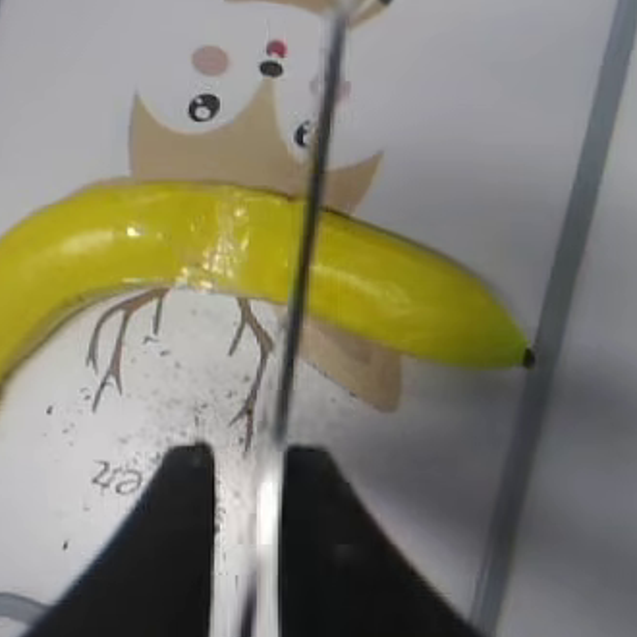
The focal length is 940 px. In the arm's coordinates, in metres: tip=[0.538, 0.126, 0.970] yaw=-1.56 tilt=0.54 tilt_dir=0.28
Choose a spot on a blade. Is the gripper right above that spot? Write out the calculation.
Blade: at (257, 578)
Spot straight below the gripper: (332, 465)
Gap right in the image ≈ -0.024 m
Gap up in the image ≈ -0.037 m
Image right, in the arm's axes = (cos(yaw), sin(yaw)) = (cos(-1.56), sin(-1.56)) = (0.011, -1.000)
Image up, in the arm's axes = (-sin(yaw), cos(yaw)) = (1.000, 0.011)
Move = gap right * image right + gap up * image up = -0.024 * (0.011, -1.000) + (-0.037) * (1.000, 0.011) = (-0.037, 0.024) m
New position = tip + move = (0.538, 0.126) + (-0.037, 0.024) = (0.501, 0.150) m
Length of the move = sqrt((-0.037)^2 + 0.024^2) = 0.044 m
Lined up (within 0.02 m)? 0.044 >= 0.02, so no
